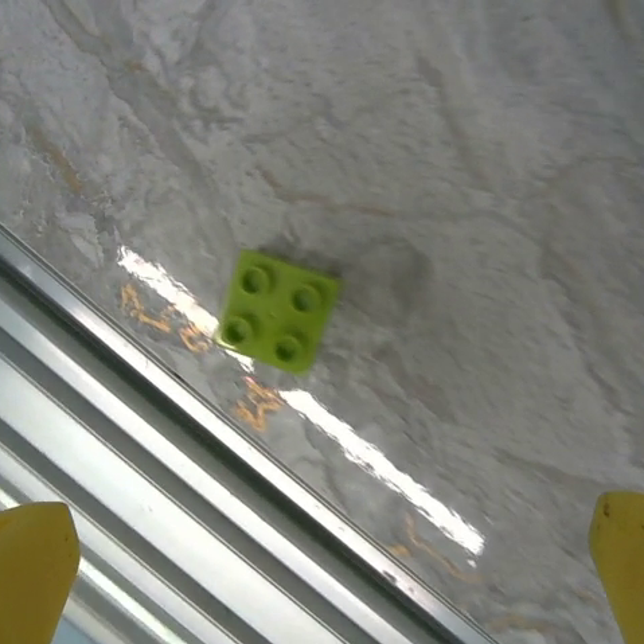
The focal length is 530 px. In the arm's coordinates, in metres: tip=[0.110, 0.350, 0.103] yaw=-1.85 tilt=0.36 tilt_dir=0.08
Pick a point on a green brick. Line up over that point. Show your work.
Green brick: at (278, 308)
Spot straight below the gripper: (366, 398)
Gap right in the image ≈ -0.024 m
Gap up in the image ≈ 0.033 m
Image right, in the arm's axes = (cos(yaw), sin(yaw)) = (cos(-1.85), sin(-1.85)) = (-0.276, -0.961)
Image up, in the arm's axes = (-sin(yaw), cos(yaw)) = (0.961, -0.276)
Move = gap right · image right + gap up · image up = -0.024 · (-0.276, -0.961) + 0.033 · (0.961, -0.276) = (0.038, 0.014) m
New position = tip + move = (0.110, 0.350) + (0.038, 0.014) = (0.148, 0.364) m
Length of the move = √(0.038² + 0.014²) = 0.040 m
Already lined up (within 0.02 m)? 0.040 ≥ 0.02, so no
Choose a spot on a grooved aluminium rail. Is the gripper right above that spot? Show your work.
Grooved aluminium rail: at (31, 430)
Spot straight below the gripper: (366, 398)
Gap right in the image ≈ -0.126 m
Gap up in the image ≈ -0.014 m
Image right, in the arm's axes = (cos(yaw), sin(yaw)) = (cos(-1.85), sin(-1.85)) = (-0.276, -0.961)
Image up, in the arm's axes = (-sin(yaw), cos(yaw)) = (0.961, -0.276)
Move = gap right · image right + gap up · image up = -0.126 · (-0.276, -0.961) + (-0.014) · (0.961, -0.276) = (0.021, 0.125) m
New position = tip + move = (0.110, 0.350) + (0.021, 0.125) = (0.131, 0.475) m
Length of the move = √(0.021² + 0.125²) = 0.127 m
Lined up (within 0.02 m)? 0.127 ≥ 0.02, so no
